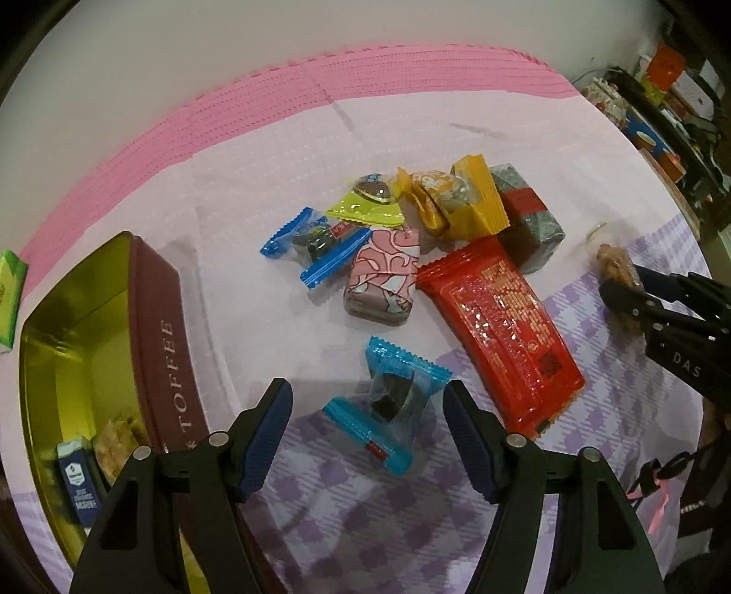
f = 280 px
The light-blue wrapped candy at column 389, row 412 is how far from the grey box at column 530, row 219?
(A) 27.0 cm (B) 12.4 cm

(B) 12.4 cm

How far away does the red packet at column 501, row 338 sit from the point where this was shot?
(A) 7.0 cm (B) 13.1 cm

(B) 13.1 cm

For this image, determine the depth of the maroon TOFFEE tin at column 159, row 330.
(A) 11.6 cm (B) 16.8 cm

(A) 11.6 cm

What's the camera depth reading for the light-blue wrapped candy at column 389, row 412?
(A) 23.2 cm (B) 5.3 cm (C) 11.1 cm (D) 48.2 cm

(C) 11.1 cm

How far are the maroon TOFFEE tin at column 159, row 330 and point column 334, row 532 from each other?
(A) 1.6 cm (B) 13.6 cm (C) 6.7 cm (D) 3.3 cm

(B) 13.6 cm

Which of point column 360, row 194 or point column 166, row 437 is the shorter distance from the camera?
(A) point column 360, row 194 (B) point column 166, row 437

(B) point column 166, row 437

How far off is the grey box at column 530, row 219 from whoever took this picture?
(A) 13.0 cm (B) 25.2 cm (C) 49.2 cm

(A) 13.0 cm

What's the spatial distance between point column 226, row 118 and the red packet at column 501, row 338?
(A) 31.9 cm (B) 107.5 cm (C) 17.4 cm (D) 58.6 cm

(A) 31.9 cm

